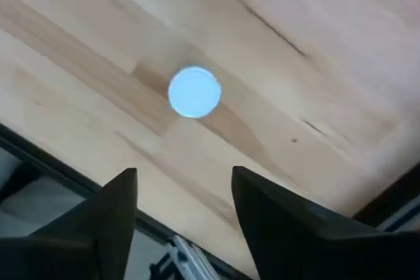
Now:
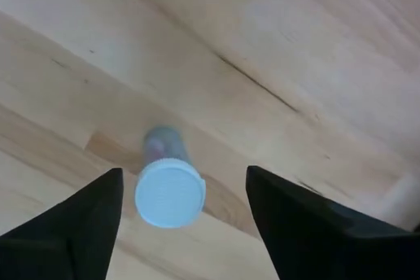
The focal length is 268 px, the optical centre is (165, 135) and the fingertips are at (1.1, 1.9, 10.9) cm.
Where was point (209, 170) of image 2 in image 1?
[226, 100]
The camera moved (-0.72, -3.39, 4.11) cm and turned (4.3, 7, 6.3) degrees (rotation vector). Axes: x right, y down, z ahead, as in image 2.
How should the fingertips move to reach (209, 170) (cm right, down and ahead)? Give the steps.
In image 1: (226, 100)
Lens distortion: small
Corrected for the turn = (226, 100) rotated by (-4.3, -7, -6.3) degrees = (189, 116)
Parallax in y = 116 − 170 = -54 px
Pixels from centre = 116 − 135 = -19 px
Depth = (focal length × move down − pixels from centre × move ahead) ÷ parallax = (268 × (-3.39) − (-19) × 4.11) ÷ (-54) = (-908.52 − (-78.09)) ÷ (-54) = -830.43 ÷ (-54) = 15.4 cm
Right of the camera = (x − centre x) × depth ÷ focal length = (209 − 165) × 15.4 ÷ 268 = 2.5 cm
Down from the camera = (y − centre y) × depth ÷ focal length = (170 − 135) × 15.4 ÷ 268 = 2.0 cm
From the fingertips = (right, down, depth) − fingertips = (2.5, 2.0, 15.4) − (1.1, 1.9, 10.9) = (1.4, 0.1, 4.5) cm
If I closed now, would that point be between the fingertips? no
